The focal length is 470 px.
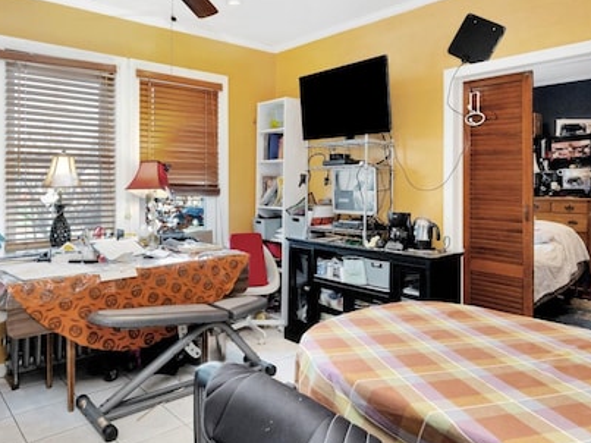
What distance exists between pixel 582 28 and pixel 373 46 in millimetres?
1547

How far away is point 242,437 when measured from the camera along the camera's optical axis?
35.8 inches

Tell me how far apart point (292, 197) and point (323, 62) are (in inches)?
50.6

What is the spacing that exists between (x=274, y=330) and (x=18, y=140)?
262cm

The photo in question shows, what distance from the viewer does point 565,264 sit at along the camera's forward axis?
4613 mm

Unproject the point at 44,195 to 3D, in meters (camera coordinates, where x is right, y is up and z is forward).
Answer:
(-1.79, 0.19, 3.27)

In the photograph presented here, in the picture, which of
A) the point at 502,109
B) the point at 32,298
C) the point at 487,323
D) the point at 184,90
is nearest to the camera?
the point at 487,323

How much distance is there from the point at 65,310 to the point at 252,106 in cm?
273

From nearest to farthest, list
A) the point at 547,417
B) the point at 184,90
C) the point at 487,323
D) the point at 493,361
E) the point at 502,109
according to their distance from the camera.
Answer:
the point at 547,417, the point at 493,361, the point at 487,323, the point at 502,109, the point at 184,90

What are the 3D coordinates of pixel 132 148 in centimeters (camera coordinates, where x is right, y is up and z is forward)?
(-133, 60, 375)

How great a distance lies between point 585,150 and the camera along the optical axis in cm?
562

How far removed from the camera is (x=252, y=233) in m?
4.14

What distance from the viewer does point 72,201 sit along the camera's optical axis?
3.51 m

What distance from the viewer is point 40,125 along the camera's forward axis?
3301 millimetres

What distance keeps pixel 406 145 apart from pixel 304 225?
1.11 meters

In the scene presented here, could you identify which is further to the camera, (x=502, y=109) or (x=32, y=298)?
(x=502, y=109)

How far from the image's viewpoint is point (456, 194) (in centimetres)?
345

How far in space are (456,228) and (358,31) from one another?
6.09ft

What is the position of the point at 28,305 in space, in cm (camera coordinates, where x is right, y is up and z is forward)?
(-143, -45, 249)

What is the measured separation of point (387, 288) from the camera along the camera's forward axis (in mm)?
3464

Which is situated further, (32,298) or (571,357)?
(32,298)

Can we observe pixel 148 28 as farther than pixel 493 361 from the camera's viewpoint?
Yes

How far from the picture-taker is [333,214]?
4137 mm
